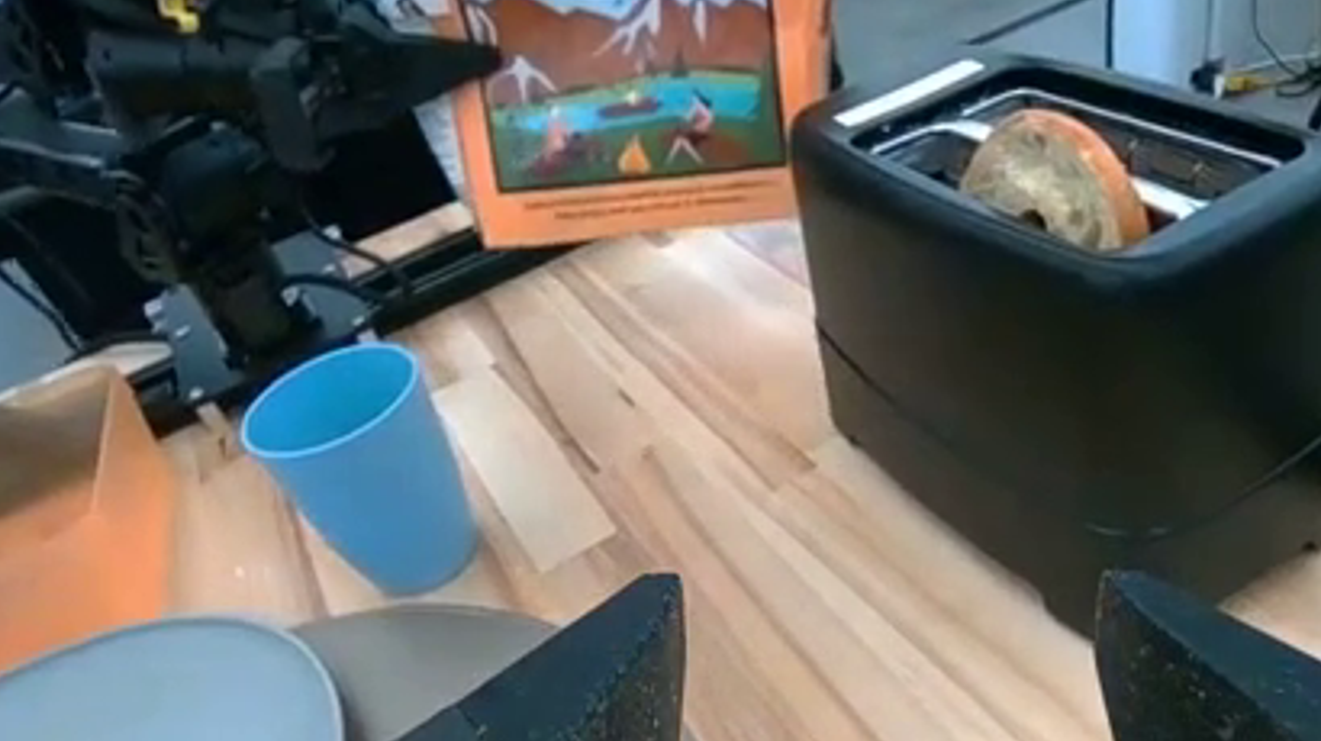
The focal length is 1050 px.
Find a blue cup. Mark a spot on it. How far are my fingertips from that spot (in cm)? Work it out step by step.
Where the fingertips would meet: at (905, 610), depth: about 10.9 cm
Blue cup: at (365, 478), depth: about 43.7 cm
Ahead = object depth - fingertip depth = 43.7 - 10.9 = 32.8 cm
Right of the fingertips: about -19.4 cm
Down from the fingertips: about 0.1 cm
Distance = sqrt(ahead^2 + right^2 + down^2) = sqrt(32.8^2 + (-19.4)^2 + 0.1^2) = 38.1 cm
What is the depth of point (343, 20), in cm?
52.1
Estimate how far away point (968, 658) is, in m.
0.400
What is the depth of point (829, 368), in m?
0.502
